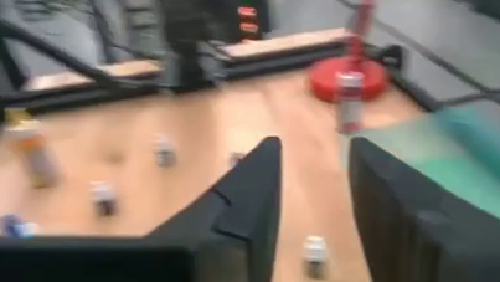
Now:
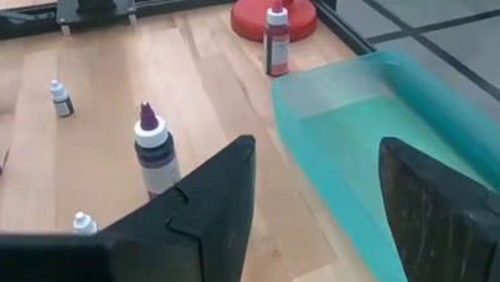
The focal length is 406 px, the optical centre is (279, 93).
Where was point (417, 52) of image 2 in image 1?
[497, 116]
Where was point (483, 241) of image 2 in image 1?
on the gripper
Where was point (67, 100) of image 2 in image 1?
[168, 151]
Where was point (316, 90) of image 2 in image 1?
[386, 145]
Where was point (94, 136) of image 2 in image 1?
[189, 182]
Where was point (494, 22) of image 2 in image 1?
out of view
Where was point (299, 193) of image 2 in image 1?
hidden
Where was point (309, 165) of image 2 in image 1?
hidden
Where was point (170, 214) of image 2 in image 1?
on the gripper
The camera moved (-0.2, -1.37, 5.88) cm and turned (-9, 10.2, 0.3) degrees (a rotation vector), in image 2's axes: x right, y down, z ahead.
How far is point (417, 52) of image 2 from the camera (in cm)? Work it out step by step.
Match in image 1: (497, 116)
Lens distortion: small
Without the rotation = (497, 116) rotated by (9, -10.2, -0.3) degrees = (412, 52)
Disparity in x = 412 - 417 = -5 px, too small to triangulate
Estimated depth ≈ 219.6 cm
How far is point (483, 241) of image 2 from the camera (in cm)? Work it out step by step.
Match in image 1: it moves with the camera, so can't triangulate
Estimated depth ≈ 6.0 cm
